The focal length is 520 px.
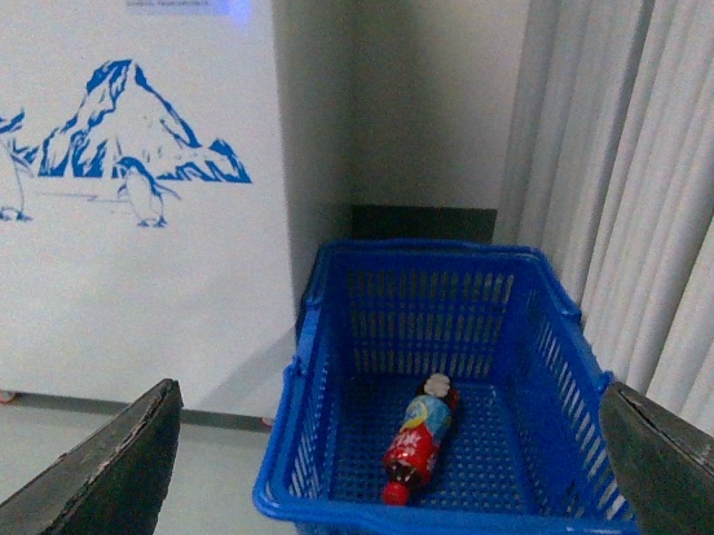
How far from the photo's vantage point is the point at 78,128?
1.718 feet

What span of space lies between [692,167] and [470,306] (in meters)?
0.42

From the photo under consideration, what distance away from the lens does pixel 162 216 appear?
56.5cm

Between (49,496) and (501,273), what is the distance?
2.388 ft

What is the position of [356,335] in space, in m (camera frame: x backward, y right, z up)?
(-0.805, -0.001, -0.107)

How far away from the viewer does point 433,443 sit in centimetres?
68.4

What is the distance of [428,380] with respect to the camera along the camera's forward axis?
0.78 metres

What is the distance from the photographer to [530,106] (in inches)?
31.94

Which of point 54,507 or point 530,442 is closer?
point 54,507

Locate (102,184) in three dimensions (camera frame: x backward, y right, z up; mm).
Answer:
(-551, -275, 90)

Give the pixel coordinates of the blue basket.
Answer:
(448, 529)

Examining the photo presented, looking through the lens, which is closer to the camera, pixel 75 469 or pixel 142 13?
pixel 75 469

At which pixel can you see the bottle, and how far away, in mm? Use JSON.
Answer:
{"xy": [419, 437], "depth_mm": 678}

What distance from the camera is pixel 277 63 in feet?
1.59

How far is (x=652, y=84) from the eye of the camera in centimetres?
44.8

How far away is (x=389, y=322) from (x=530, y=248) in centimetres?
23.4

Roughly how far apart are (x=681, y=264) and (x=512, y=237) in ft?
1.71

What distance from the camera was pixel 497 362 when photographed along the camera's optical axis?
81.5 centimetres

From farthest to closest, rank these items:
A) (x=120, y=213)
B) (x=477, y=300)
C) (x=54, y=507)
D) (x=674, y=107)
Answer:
1. (x=477, y=300)
2. (x=120, y=213)
3. (x=674, y=107)
4. (x=54, y=507)
